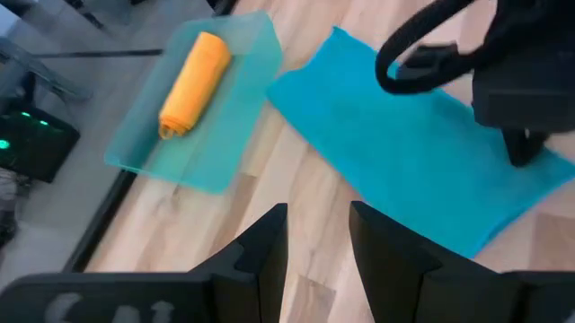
What is the longest dimension of the orange roll, in cm? A rough figure will do. 18 cm
would the orange roll be more than 9 cm across No
I'd like the distance from the camera to the teal towel. [cm] A rough figure will do. 28 cm
What distance separates the orange roll from the camera, in cm? A rough figure will do. 45 cm
Please determine how far apart the orange roll located at (208, 58) and the teal towel located at (422, 161) are. [cm] A rough figure will do. 35 cm
